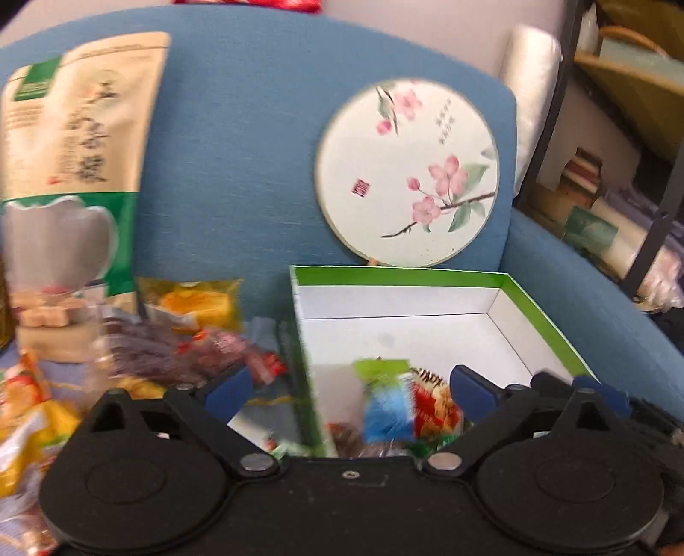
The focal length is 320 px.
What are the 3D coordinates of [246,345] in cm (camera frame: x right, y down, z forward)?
(-7.7, 3.9, 22.7)

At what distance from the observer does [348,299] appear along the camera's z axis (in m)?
0.34

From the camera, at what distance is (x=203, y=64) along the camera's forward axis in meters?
0.22

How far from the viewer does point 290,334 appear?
29.8cm

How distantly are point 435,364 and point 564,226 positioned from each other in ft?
1.12

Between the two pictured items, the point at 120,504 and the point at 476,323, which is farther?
the point at 476,323

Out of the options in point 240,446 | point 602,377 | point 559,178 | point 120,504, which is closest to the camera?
point 120,504

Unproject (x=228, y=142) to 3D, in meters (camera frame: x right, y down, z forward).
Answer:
(-0.113, -0.139, 0.254)

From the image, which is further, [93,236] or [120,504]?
[93,236]

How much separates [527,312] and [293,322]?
0.911 feet

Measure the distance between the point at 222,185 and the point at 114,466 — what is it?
26.9 centimetres

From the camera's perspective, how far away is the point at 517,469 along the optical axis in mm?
50

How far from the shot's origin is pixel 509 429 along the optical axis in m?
0.07

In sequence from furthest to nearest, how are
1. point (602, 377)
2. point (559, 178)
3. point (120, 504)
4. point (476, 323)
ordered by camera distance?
1. point (559, 178)
2. point (476, 323)
3. point (602, 377)
4. point (120, 504)

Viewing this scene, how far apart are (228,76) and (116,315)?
0.759 ft

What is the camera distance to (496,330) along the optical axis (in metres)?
0.40

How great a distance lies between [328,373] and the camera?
0.29 metres

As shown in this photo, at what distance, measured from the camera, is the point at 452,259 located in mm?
371

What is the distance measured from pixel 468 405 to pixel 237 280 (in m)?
0.23

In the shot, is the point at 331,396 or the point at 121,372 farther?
the point at 331,396

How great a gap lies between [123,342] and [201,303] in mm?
104

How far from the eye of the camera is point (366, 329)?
0.35 m

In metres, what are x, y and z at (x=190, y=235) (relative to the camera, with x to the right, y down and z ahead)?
(-0.152, -0.056, 0.273)
